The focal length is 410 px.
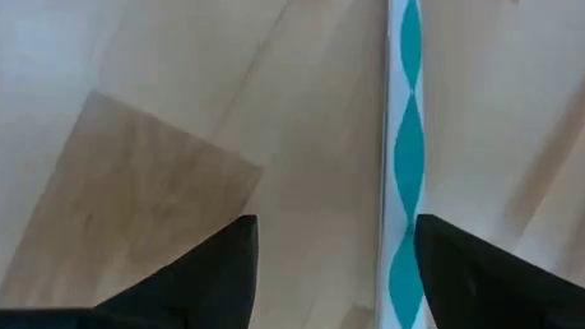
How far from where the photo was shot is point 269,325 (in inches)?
4.80

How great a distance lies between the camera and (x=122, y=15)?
0.319 feet

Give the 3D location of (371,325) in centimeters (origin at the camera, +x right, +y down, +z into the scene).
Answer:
(2.5, 5.1, 12.9)

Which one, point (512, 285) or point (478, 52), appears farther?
point (478, 52)

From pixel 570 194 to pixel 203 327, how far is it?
12.8 centimetres

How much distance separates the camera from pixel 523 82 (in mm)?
121

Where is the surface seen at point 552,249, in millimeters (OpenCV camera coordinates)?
(89, 29, 137)

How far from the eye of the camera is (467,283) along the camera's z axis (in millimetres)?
78

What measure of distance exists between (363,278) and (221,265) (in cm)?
6.2

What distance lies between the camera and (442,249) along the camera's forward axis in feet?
0.29

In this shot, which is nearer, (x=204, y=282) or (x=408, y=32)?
(x=204, y=282)

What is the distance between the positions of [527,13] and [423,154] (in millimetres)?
53

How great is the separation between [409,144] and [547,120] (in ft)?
0.17

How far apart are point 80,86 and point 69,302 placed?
5.7 cm

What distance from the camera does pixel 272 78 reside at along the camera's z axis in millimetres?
107

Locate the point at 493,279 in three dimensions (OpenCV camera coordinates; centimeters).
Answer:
(3.4, 2.0, 6.9)

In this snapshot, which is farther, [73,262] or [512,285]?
[73,262]

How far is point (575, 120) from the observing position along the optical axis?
5.04 inches

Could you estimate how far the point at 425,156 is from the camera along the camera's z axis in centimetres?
12.0

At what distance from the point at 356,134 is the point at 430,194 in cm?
3.0

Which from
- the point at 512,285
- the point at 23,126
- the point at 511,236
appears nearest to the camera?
the point at 512,285

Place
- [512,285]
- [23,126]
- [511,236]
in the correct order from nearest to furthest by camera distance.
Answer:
1. [512,285]
2. [23,126]
3. [511,236]

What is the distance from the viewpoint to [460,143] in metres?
0.12
